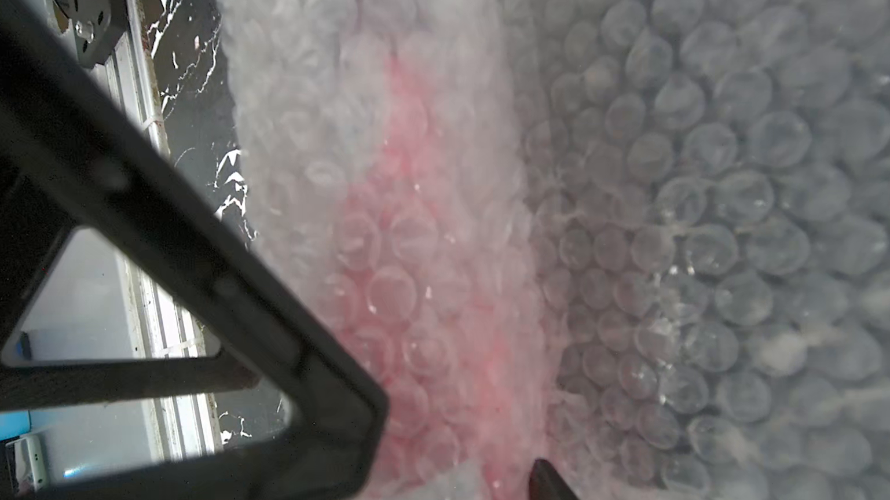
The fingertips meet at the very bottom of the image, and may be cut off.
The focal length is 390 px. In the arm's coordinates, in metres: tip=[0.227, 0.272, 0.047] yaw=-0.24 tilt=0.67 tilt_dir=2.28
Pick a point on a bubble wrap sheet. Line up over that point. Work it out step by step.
Bubble wrap sheet: pixel (616, 147)
Where the gripper would land: (489, 414)
Gap right in the picture ≈ 0.035 m
Gap up in the picture ≈ 0.077 m
Picture right, in the arm's axes = (cos(yaw), sin(yaw)) = (cos(-0.24), sin(-0.24)) = (0.971, -0.238)
Picture up, in the arm's axes = (-sin(yaw), cos(yaw)) = (0.238, 0.971)
Move = gap right * picture right + gap up * picture up = 0.035 * (0.971, -0.238) + 0.077 * (0.238, 0.971) = (0.052, 0.066) m
New position = tip + move = (0.227, 0.272) + (0.052, 0.066) = (0.279, 0.338) m
Length of the move = sqrt(0.052^2 + 0.066^2) = 0.084 m
Lined up to begin with (within 0.02 m)? 0.084 >= 0.02, so no
